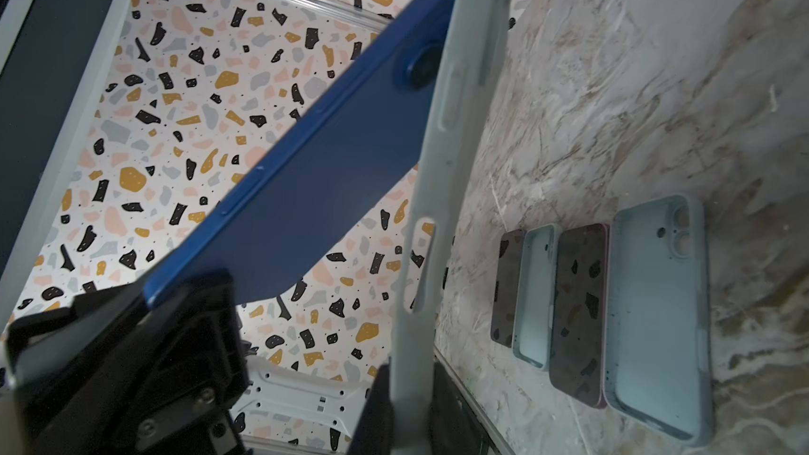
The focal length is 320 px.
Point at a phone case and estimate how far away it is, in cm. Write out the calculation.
Position in the image: (655, 330)
Endpoints: (606, 322), (708, 319)
Span in pixels = √((708 - 606)² + (322 - 319)²) = 102 px
True span ≈ 7.5 cm
Distance = focal length · true span / span in pixels = 320 · 7.5 / 102 = 23.5 cm
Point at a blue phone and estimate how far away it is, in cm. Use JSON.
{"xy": [349, 149], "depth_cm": 11.0}
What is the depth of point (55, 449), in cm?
10.2
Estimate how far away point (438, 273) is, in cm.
8.4
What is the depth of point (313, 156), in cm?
10.0
